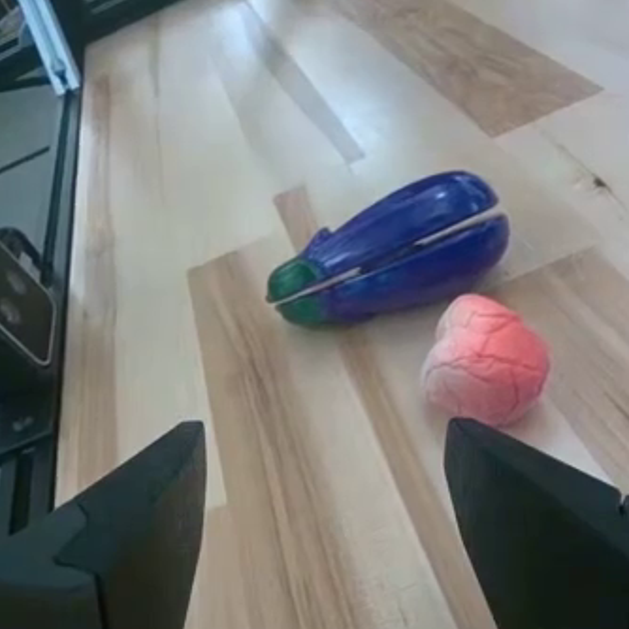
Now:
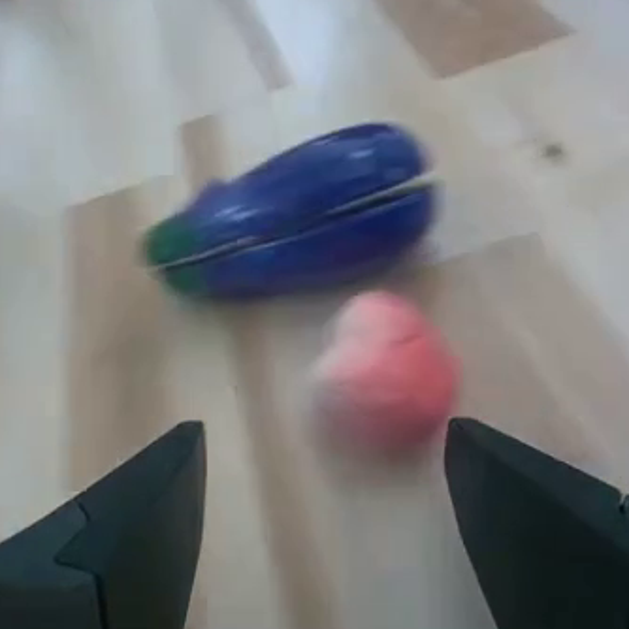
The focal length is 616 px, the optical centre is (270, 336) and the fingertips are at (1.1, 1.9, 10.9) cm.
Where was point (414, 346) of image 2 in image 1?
[511, 330]
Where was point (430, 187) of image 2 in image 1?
[499, 217]
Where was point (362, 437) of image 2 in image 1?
[475, 410]
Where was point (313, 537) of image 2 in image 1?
[441, 495]
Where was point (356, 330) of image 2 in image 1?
[461, 322]
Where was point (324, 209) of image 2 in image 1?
[414, 241]
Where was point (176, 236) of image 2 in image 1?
[291, 276]
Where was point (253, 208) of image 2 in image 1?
[354, 246]
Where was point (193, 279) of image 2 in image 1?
[307, 309]
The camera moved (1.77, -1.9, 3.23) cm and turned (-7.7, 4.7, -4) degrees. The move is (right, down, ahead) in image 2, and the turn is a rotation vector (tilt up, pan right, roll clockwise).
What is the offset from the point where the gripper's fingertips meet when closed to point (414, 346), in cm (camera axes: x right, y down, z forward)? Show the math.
Match in image 1: (511, 330)
Lens distortion: small
Corrected for the turn = (511, 330) rotated by (7.7, -4.7, 4) degrees = (459, 263)
Shift in y = 263 − 346 = -83 px
Pixels from centre = 263 − 336 = -73 px
Depth = (focal length × move down − pixels from centre × move ahead) / shift = (616 × (-1.9) − (-73) × 3.23) / (-83) = (-1170.4 − (-235.79)) / (-83) = -934.61 / (-83) = 11.3 cm
Right of the camera = (x − centre x) × depth / focal length = (414 − 270) × 11.3 / 616 = 2.6 cm
Down from the camera = (y − centre y) × depth / focal length = (346 − 336) × 11.3 / 616 = 0.2 cm
Offset = (right, down, depth) − fingertips = (2.6, 0.2, 11.3) − (1.1, 1.9, 10.9) = (1.5, -1.7, 0.4) cm
Would the fingertips close on that exact spot? maybe
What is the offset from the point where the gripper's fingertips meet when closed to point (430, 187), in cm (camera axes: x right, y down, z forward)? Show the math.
Match in image 1: (499, 217)
Lens distortion: small
Corrected for the turn = (499, 217) rotated by (7.7, -4.7, 4) degrees = (460, 148)
Shift in y = 148 − 187 = -39 px
Pixels from centre = 148 − 336 = -188 px
Depth = (focal length × move down − pixels from centre × move ahead) / shift = (616 × (-1.9) − (-188) × 3.23) / (-39) = (-1170.4 − (-607.24)) / (-39) = -563.16 / (-39) = 14.4 cm
Right of the camera = (x − centre x) × depth / focal length = (430 − 270) × 14.4 / 616 = 3.7 cm
Down from the camera = (y − centre y) × depth / focal length = (187 − 336) × 14.4 / 616 = -3.5 cm
Offset = (right, down, depth) − fingertips = (3.7, -3.5, 14.4) − (1.1, 1.9, 10.9) = (2.6, -5.4, 3.5) cm
Would the fingertips close on that exact spot? no
